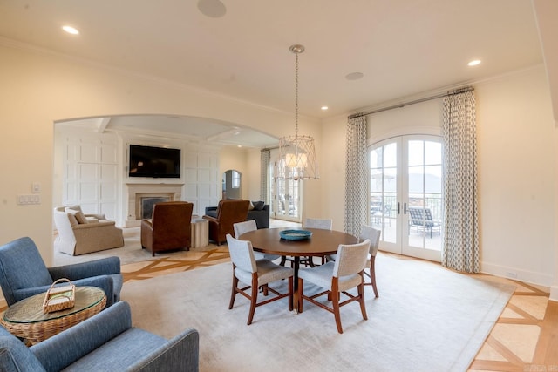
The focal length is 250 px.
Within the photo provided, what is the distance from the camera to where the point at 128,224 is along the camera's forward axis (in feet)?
25.6

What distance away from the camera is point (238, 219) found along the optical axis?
582 cm

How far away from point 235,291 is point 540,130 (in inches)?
178

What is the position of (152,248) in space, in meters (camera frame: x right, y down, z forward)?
(-2.39, 1.18, 4.73)

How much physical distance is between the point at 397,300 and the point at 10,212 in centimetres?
463

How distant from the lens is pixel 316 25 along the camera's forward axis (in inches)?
102

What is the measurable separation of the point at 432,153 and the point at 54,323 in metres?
5.27

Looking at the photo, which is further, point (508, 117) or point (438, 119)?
point (438, 119)

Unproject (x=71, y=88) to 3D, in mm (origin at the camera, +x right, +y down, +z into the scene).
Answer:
(-2690, -1263, 3256)

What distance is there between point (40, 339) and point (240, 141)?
825 centimetres

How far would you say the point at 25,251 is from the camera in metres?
2.03

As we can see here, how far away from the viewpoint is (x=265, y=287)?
3014mm

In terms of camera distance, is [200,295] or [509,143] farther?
[509,143]

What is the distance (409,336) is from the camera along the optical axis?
2.29 m

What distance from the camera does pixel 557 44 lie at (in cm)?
206

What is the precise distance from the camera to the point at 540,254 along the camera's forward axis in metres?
3.46

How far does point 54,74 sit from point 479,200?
623cm

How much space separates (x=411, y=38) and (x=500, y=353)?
3.14 metres

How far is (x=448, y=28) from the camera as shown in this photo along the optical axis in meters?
2.62

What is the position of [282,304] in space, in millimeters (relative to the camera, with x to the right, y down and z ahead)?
(35, 1365, 2898)

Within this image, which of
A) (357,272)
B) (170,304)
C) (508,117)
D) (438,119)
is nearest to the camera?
(357,272)

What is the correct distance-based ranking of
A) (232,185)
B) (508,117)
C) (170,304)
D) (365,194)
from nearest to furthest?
(170,304), (508,117), (365,194), (232,185)

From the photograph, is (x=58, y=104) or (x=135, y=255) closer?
(x=58, y=104)
